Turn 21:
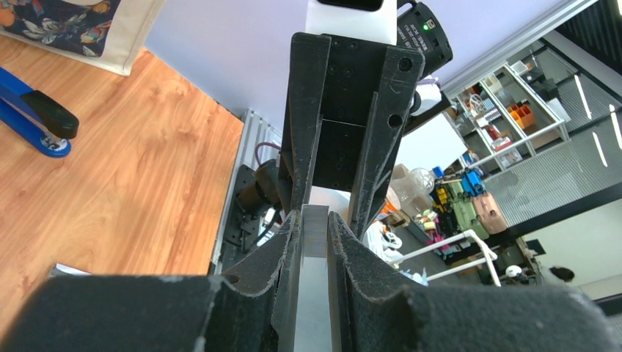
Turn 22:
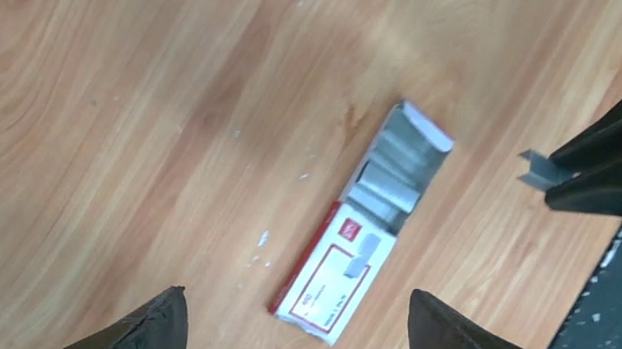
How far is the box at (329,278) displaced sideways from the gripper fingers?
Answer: Right: 15 millimeters.
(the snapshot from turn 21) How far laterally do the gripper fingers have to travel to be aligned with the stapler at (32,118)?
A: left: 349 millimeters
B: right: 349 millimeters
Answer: A
